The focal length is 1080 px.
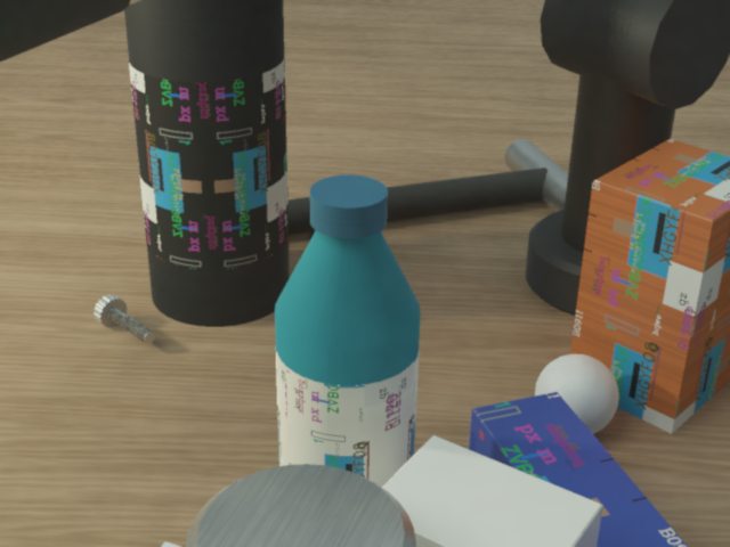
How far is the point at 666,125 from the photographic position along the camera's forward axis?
24.81 inches

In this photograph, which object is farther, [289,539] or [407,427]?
[407,427]

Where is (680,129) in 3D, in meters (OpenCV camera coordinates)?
(0.276, -0.126, 0.946)

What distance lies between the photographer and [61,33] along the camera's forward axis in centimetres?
39.8

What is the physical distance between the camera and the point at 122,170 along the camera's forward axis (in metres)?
0.853

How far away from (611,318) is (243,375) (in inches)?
8.11

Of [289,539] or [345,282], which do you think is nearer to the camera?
[289,539]

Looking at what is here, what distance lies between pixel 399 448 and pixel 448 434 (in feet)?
0.386

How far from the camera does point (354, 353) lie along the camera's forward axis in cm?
41.8

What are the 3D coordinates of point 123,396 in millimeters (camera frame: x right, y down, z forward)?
(-132, 67, 593)

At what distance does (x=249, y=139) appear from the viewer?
1.980 feet

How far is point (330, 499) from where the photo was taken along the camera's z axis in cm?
35.9

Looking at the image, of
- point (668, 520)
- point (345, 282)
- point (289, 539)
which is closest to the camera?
point (289, 539)

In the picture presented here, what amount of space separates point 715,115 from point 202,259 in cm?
55.3

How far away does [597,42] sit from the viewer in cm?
60.0

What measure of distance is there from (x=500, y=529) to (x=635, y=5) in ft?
1.043

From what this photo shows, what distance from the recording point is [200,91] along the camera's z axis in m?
0.581
